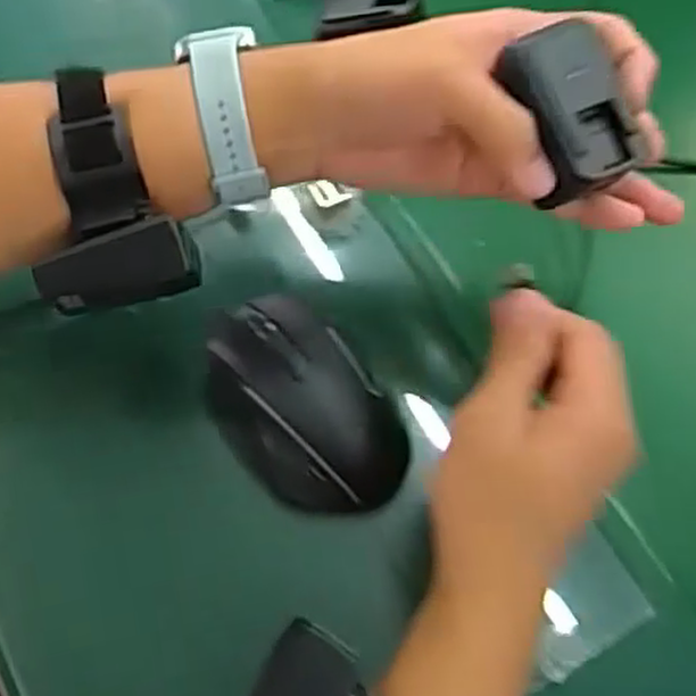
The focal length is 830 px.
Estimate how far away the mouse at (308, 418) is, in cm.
40.6
